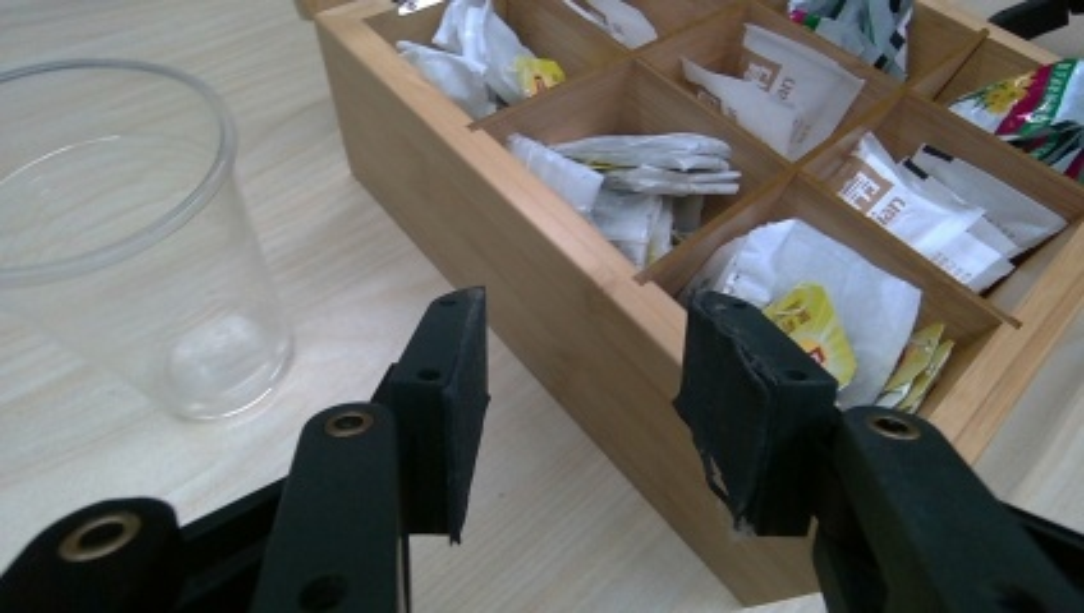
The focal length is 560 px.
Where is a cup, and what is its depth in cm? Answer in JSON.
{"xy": [136, 274], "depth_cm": 11.5}
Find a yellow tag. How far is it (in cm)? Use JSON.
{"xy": [804, 312], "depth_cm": 13.4}
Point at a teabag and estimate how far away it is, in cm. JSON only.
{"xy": [796, 72], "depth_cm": 21.4}
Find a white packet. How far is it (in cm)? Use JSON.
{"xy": [563, 172], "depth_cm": 16.1}
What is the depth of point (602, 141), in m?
0.176
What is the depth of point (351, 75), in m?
0.192
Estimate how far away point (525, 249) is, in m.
0.158
